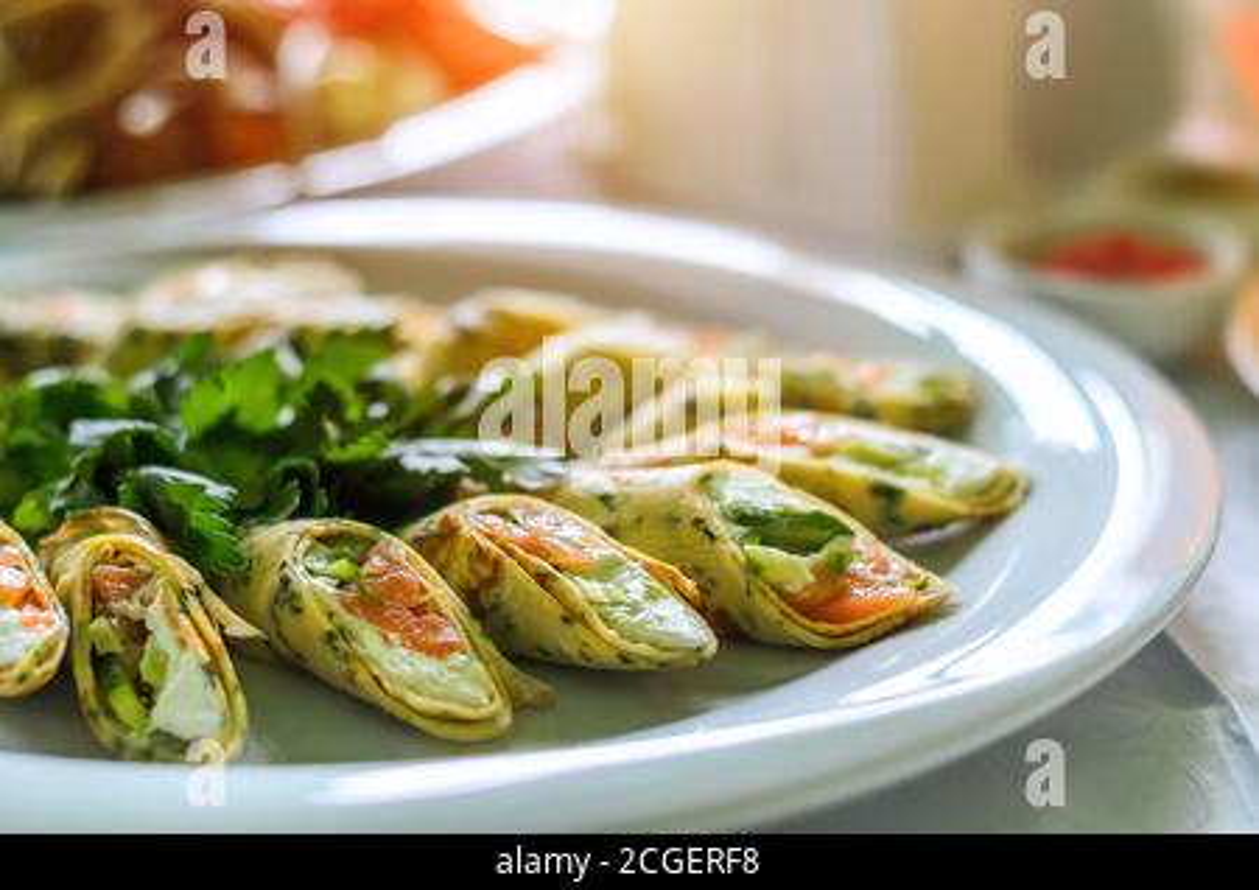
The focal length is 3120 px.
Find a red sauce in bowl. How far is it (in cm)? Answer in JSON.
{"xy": [1120, 258], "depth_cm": 87.1}
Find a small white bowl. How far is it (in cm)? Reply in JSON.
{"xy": [1120, 300], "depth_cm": 83.4}
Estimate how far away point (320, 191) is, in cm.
89.4
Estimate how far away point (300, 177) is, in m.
0.895
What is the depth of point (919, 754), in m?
0.605
